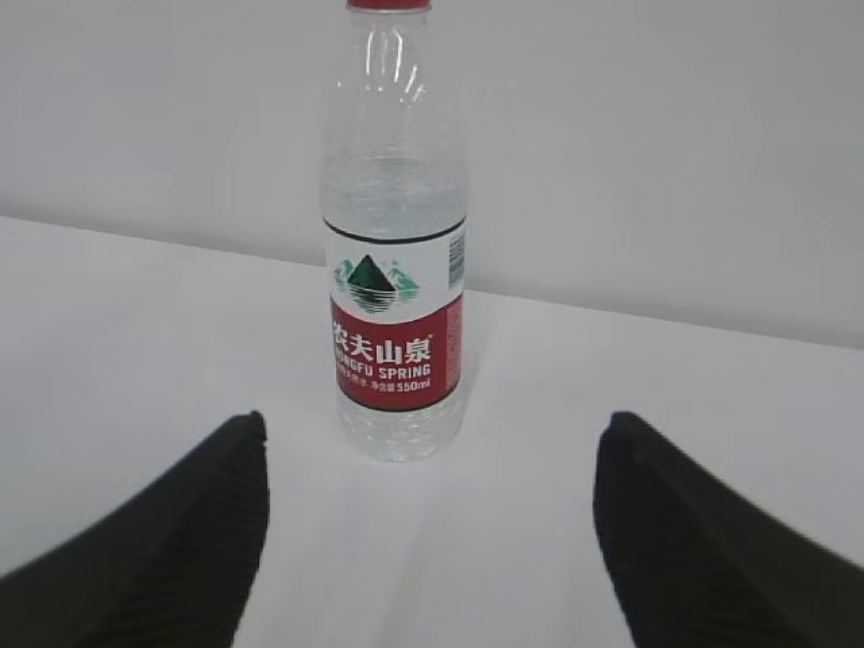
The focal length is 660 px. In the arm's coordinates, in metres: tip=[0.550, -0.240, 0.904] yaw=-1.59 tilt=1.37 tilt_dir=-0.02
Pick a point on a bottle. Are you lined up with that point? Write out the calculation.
Bottle: at (396, 272)
Spot straight below the gripper: below the picture
Gap right in the picture ≈ -0.009 m
Gap up in the picture ≈ 0.143 m
Picture right, in the arm's axes = (cos(yaw), sin(yaw)) = (cos(-1.59), sin(-1.59)) = (-0.019, -1.000)
Picture up, in the arm's axes = (-sin(yaw), cos(yaw)) = (1.000, -0.019)
Move = gap right × picture right + gap up × picture up = -0.009 × (-0.019, -1.000) + 0.143 × (1.000, -0.019) = (0.143, 0.006) m
Target = tip + move = (0.550, -0.240) + (0.143, 0.006) = (0.693, -0.234) m
Distance to move = √(0.143² + 0.006²) = 0.143 m
Lined up (within 0.02 m)? 0.143 ≥ 0.02, so no
